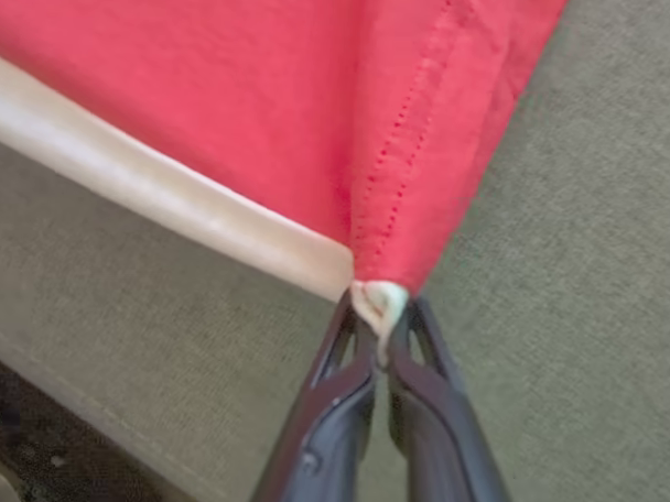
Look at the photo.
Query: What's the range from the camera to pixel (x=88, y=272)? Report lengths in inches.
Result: 8.3 inches
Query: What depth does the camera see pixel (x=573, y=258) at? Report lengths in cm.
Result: 17.5 centimeters
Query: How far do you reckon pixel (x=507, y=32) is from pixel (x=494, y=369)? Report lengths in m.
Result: 0.109 meters
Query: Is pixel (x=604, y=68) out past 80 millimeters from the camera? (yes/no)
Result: yes
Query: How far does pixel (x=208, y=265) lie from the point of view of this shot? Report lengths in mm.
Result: 198 millimeters
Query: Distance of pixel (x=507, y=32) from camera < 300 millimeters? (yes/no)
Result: yes
